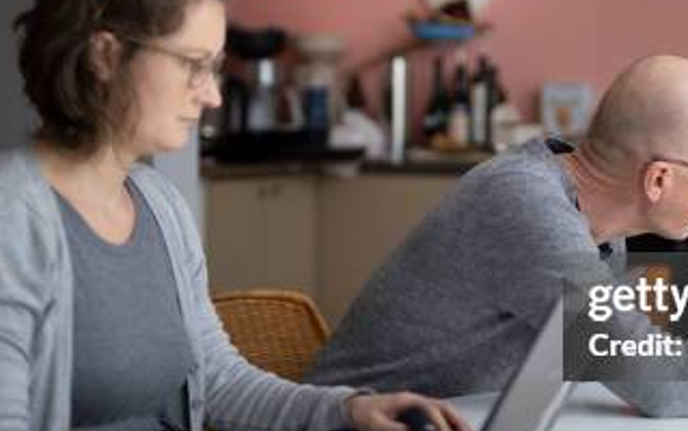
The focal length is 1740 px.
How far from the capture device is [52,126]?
2.11 m

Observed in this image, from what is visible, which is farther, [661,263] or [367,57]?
[367,57]

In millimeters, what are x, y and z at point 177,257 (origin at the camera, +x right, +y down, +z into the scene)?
(-210, 53, 2219)

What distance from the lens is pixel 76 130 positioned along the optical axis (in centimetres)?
208

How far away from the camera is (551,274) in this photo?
2349mm

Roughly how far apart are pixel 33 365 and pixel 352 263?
14.9 ft

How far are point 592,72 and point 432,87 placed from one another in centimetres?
63

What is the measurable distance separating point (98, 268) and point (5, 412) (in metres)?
0.29

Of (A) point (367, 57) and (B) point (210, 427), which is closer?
(B) point (210, 427)

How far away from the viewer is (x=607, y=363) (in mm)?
2301

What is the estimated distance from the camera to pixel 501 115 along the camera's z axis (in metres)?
6.50

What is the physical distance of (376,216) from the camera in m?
6.42

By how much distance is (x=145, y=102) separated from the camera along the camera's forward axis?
6.80ft

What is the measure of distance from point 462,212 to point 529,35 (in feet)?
13.8

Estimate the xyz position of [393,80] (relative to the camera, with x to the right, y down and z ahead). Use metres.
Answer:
(0.19, -0.51, 6.61)

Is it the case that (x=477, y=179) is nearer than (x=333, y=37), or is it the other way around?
(x=477, y=179)

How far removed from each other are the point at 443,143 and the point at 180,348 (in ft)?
14.3

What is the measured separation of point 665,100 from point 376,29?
4.39 metres

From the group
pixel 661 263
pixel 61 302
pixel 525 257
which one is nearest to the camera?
pixel 61 302

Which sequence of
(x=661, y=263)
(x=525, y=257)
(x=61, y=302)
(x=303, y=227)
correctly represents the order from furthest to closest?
(x=303, y=227) > (x=661, y=263) > (x=525, y=257) > (x=61, y=302)

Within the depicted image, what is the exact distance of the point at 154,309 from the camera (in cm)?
216

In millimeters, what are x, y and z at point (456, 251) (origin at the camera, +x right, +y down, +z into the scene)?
(159, 51, 2471)

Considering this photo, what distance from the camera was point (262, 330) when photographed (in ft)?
9.45
